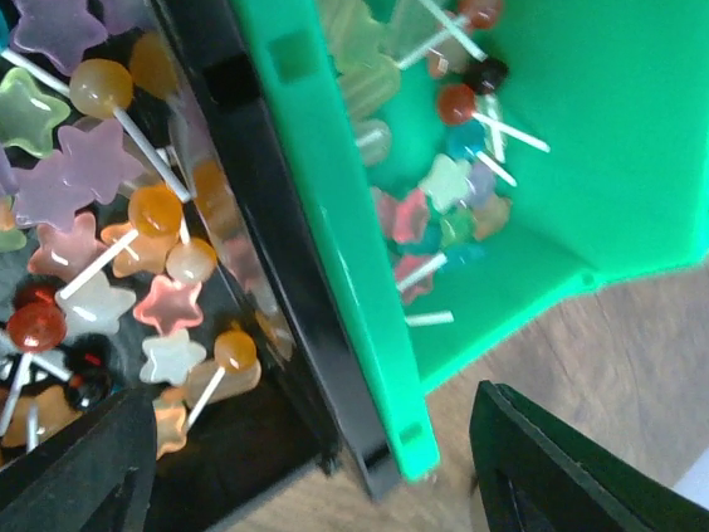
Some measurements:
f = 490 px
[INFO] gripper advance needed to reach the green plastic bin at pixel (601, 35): 0.081 metres
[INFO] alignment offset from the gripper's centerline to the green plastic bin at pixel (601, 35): 0.084 metres right; 0.064 metres up
